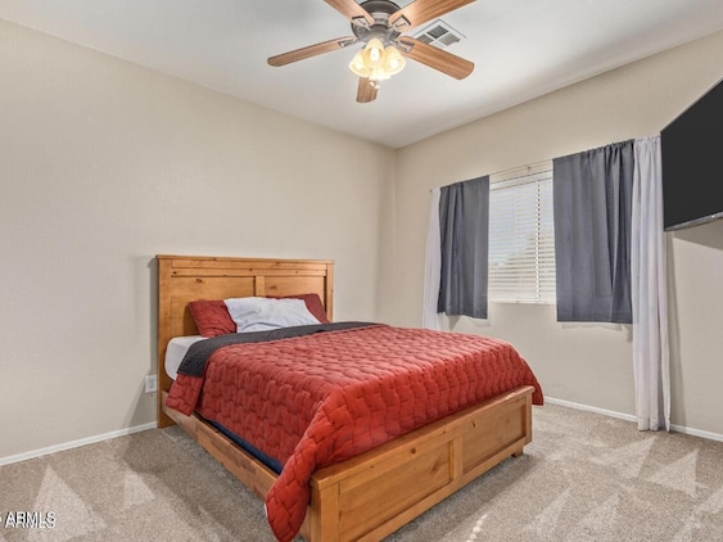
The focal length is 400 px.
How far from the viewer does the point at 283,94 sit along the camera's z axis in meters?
3.41

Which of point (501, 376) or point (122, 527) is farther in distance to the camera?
point (501, 376)

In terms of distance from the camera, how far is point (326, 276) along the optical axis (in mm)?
4039

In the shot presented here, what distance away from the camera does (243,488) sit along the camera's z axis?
79.6 inches

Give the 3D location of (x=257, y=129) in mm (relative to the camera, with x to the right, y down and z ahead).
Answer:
(-917, -1259, 3598)

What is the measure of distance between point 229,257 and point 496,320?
2.45 m

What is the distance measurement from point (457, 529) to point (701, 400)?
2031 mm

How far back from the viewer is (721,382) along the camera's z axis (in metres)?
2.46

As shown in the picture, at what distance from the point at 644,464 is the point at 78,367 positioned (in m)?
3.47

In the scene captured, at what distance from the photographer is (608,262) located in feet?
9.71

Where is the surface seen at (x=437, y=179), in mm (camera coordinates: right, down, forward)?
(821, -989, 4292)

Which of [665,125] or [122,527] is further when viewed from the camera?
[665,125]

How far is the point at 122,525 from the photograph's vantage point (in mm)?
1737

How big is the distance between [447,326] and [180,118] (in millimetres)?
3041

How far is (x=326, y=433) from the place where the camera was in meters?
1.45

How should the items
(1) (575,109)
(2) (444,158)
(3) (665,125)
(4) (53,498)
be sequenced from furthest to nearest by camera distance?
1. (2) (444,158)
2. (1) (575,109)
3. (3) (665,125)
4. (4) (53,498)

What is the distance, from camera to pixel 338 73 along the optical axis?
121 inches

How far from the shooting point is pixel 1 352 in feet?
7.97

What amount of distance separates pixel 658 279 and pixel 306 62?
9.46 ft

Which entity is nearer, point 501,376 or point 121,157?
point 501,376

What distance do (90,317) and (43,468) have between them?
0.89 m

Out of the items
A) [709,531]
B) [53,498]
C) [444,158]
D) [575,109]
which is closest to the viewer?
[709,531]

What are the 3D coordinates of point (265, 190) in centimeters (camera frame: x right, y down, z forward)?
(-86, -72, 365)
